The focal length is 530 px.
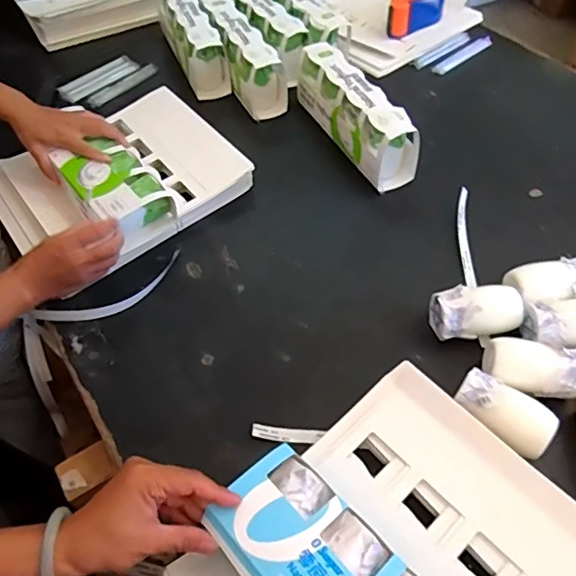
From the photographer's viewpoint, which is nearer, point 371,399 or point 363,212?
point 371,399

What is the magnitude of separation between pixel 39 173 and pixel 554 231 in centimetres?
72.9

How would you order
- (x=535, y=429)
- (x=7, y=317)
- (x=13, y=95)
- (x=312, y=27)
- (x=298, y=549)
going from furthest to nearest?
(x=312, y=27), (x=13, y=95), (x=7, y=317), (x=535, y=429), (x=298, y=549)

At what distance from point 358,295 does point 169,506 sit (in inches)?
14.02

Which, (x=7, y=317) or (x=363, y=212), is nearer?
(x=7, y=317)

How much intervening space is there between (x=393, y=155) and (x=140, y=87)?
47.0cm

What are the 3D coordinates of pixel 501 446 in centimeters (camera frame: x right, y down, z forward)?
(20.6, 15.3, 51.5)

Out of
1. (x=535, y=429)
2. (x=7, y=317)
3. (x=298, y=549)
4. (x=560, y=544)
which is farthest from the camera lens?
(x=7, y=317)

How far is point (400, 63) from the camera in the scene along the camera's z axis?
3.248ft

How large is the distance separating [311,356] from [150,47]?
74.0 centimetres

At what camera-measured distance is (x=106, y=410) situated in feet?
1.923

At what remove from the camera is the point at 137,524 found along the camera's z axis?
405mm

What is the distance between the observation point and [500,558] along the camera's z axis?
0.472m

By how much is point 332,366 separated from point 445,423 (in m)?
0.146

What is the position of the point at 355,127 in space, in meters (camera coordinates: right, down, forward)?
(0.099, -0.237, 0.784)

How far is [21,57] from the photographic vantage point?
1.041 m

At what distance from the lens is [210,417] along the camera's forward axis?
0.587m

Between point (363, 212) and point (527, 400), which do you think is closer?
point (527, 400)

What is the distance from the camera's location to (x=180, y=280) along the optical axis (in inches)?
27.24

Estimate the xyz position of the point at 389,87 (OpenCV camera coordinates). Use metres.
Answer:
(0.180, -0.357, 0.944)

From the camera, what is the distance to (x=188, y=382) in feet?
2.000

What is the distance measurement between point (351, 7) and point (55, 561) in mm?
1129

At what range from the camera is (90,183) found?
68.8 centimetres
